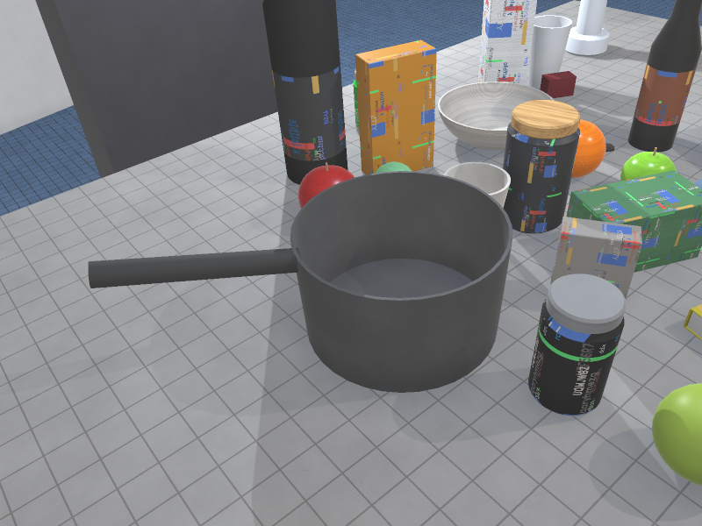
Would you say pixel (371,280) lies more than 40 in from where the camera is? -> nope
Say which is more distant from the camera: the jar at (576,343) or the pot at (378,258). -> That's the pot.
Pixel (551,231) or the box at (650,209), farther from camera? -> Pixel (551,231), by depth.
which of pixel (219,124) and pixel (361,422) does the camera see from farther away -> My answer is pixel (219,124).
